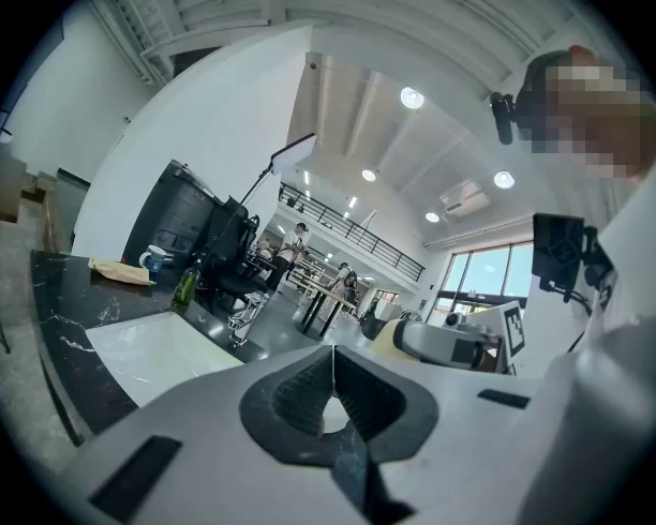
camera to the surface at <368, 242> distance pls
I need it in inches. Approximately 246.2 in
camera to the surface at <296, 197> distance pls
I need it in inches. Approximately 253.7 in
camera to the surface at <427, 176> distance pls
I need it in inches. Approximately 184.8 in
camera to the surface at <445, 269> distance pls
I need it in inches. Approximately 214.5 in
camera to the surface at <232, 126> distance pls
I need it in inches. Approximately 43.7 in
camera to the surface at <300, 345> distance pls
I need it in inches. Approximately 79.3 in
